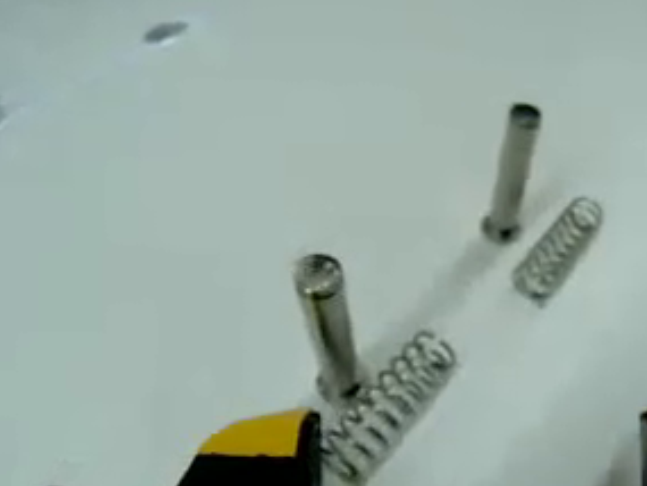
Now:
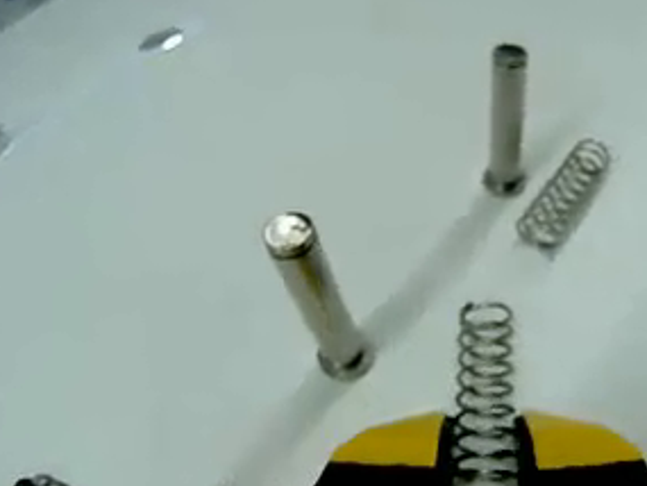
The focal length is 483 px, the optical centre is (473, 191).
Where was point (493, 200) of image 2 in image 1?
[489, 245]
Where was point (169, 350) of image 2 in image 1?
[162, 358]
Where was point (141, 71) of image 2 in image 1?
[145, 62]
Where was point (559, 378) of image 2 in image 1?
[542, 421]
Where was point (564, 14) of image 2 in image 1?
[568, 62]
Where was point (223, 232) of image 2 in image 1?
[223, 245]
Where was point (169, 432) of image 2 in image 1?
[160, 440]
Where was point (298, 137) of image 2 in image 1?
[302, 157]
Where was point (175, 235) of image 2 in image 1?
[174, 241]
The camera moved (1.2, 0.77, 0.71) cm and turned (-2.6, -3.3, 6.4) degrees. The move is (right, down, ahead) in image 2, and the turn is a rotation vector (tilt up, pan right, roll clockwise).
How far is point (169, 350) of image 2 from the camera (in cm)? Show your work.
Match in image 1: (162, 358)
Lens distortion: too large to triangulate
Depth ≈ 13.1 cm
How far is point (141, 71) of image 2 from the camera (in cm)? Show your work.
Match in image 1: (145, 62)
Lens distortion: too large to triangulate
Depth ≈ 27.9 cm
